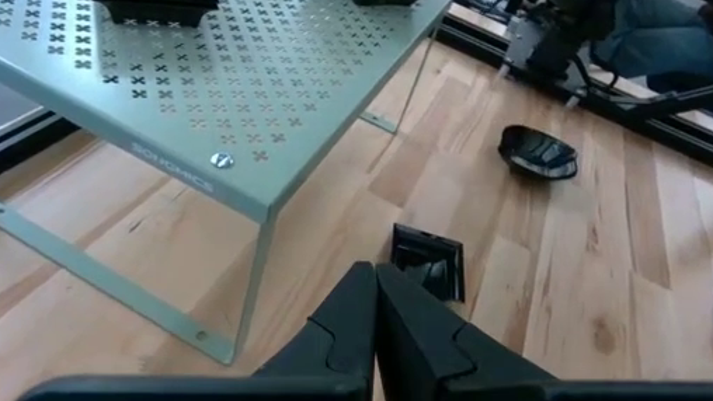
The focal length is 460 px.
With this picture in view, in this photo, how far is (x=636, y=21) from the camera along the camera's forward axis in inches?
67.64

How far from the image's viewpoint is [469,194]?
45.9 centimetres

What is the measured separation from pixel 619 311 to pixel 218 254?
1.130ft

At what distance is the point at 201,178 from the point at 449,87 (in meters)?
0.48

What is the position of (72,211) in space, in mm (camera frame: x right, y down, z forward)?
(-205, 8, 318)

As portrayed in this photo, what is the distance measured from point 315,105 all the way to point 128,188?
0.20 metres

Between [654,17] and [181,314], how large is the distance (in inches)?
77.63

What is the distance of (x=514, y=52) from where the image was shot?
674 millimetres

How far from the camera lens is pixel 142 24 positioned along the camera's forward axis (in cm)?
23.7

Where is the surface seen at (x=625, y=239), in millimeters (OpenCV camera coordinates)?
(278, 40, 478)

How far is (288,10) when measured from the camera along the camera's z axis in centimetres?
29.6

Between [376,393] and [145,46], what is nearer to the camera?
[145,46]

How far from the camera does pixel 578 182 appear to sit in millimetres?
528

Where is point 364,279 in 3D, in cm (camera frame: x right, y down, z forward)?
(0.1, 1.6, 9.4)

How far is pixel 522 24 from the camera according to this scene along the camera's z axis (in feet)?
2.46

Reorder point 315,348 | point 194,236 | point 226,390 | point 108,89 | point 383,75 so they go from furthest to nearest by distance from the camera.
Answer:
point 194,236 > point 383,75 > point 108,89 > point 315,348 > point 226,390

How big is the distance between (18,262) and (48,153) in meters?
0.10

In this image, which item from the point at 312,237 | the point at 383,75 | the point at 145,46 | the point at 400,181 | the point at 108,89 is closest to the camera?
the point at 108,89

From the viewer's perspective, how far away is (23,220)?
0.988 feet

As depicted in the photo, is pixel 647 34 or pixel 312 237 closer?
pixel 312 237

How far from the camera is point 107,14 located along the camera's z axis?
23.5 centimetres

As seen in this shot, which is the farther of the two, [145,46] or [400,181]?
[400,181]

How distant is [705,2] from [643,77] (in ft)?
0.90
